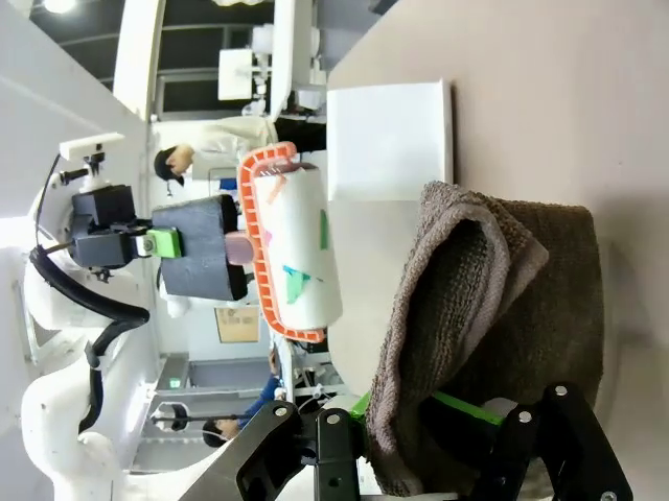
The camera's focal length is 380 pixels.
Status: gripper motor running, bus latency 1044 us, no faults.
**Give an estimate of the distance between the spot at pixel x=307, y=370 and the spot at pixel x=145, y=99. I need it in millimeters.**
Straight line: 4732 mm.

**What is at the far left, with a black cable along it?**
It is a white robot arm.

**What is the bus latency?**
The bus latency is 1044 us.

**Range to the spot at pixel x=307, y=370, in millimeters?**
Estimated at 2281 mm.

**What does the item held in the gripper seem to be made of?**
Soft terry fabric

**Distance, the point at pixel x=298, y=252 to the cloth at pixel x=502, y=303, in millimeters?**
Straight line: 137 mm.

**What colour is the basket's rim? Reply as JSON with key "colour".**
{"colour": "orange"}

